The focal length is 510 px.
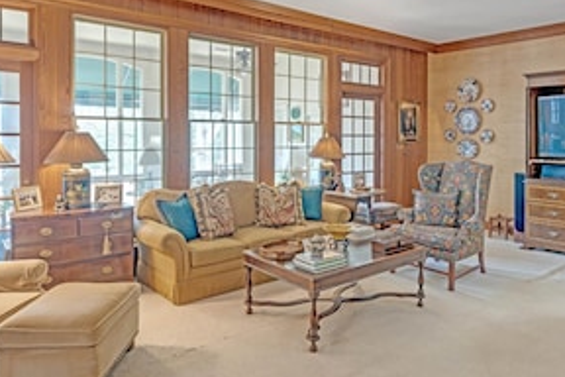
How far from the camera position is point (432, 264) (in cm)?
524

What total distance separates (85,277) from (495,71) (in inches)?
222

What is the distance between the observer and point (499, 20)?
229 inches

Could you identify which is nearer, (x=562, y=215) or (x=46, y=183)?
(x=46, y=183)

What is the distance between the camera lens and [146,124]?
5160 millimetres

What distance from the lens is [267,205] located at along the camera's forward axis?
5024mm

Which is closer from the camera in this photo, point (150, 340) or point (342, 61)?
point (150, 340)

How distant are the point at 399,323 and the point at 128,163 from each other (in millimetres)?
2980

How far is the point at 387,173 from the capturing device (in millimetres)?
7326

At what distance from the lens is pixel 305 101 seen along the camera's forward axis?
6402mm

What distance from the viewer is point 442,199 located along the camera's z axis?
504 centimetres

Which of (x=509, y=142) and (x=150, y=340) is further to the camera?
(x=509, y=142)

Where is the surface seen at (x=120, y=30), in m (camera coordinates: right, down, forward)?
(-1.51, -1.53, 4.88)

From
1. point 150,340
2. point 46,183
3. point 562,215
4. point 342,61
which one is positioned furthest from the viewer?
point 342,61

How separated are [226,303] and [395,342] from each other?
1460mm

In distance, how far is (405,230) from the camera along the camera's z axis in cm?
484

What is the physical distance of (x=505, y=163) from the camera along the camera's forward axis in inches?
266

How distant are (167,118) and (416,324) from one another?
3.08 metres

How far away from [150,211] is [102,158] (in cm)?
67

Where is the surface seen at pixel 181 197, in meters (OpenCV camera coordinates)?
(-0.87, 0.05, 4.70)

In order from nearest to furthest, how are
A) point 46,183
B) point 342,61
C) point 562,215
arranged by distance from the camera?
point 46,183 < point 562,215 < point 342,61

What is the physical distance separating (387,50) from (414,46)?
0.48m

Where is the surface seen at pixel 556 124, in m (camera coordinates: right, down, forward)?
(3.34, -0.79, 5.82)
